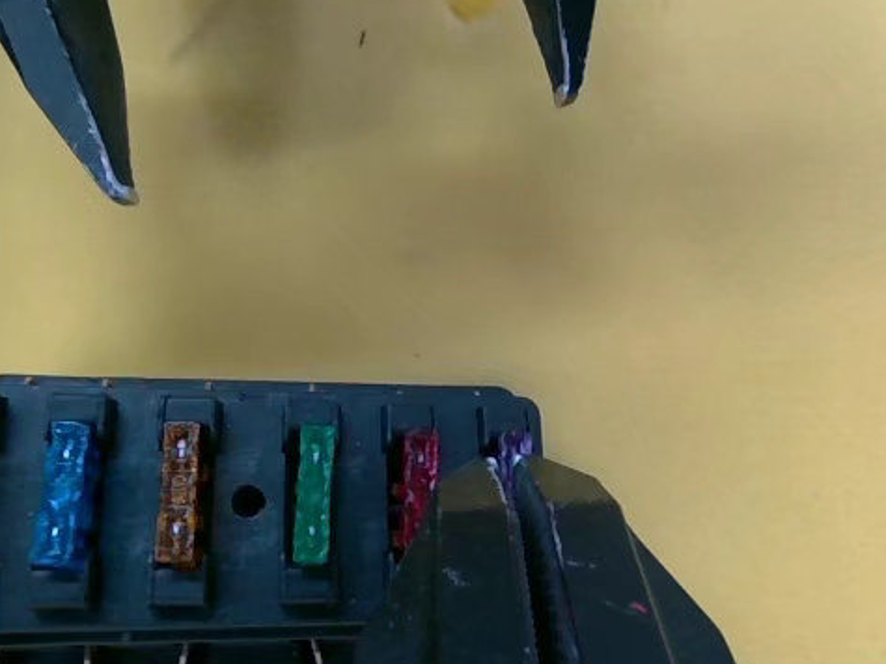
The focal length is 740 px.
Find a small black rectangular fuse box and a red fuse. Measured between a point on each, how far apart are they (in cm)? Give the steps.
Small black rectangular fuse box: pixel (96, 534), depth ~ 10.7 cm
Red fuse: pixel (183, 467), depth ~ 10.8 cm
Offset in the image plane ~ 1.6 cm
Depth offset = 10.8 - 10.7 = 0.1 cm
Straight-line distance = sqrt(offset in the image plane**2 + depth offset**2) = sqrt(1.6**2 + 0.1**2) = 1.6 cm
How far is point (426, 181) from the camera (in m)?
0.152
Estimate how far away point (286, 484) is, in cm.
11.4
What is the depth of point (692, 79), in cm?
16.2
